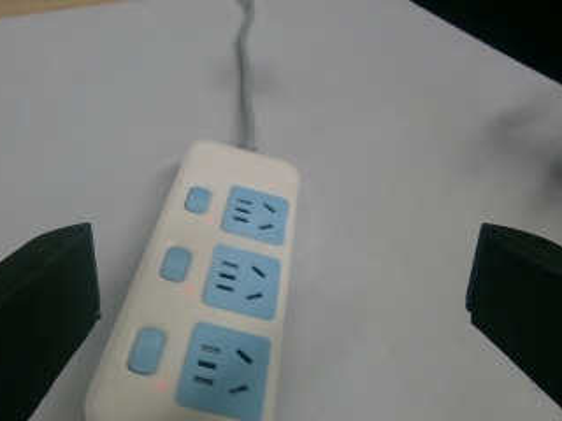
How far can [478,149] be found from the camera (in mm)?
367

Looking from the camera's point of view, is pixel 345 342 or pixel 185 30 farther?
pixel 185 30

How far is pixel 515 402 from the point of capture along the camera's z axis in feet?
0.712

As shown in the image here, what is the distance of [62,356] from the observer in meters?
0.072

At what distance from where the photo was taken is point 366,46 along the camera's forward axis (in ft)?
1.449

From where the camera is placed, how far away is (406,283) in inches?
9.76

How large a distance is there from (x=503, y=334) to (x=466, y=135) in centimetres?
33.6

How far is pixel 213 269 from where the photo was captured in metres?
0.184

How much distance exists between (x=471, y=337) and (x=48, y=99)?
12.64 inches

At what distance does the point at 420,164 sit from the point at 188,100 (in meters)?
0.199

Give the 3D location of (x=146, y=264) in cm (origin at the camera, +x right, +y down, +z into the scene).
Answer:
(-6.4, 2.6, 17.7)

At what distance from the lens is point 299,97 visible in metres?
0.346

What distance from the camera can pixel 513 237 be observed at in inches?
3.24

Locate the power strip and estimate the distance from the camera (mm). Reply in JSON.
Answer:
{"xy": [216, 283], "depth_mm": 180}

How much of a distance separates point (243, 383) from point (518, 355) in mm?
107

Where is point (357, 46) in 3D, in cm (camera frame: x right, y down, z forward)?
(8.5, -18.5, 43.7)

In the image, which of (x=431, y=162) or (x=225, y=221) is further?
(x=431, y=162)

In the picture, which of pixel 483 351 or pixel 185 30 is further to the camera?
pixel 185 30
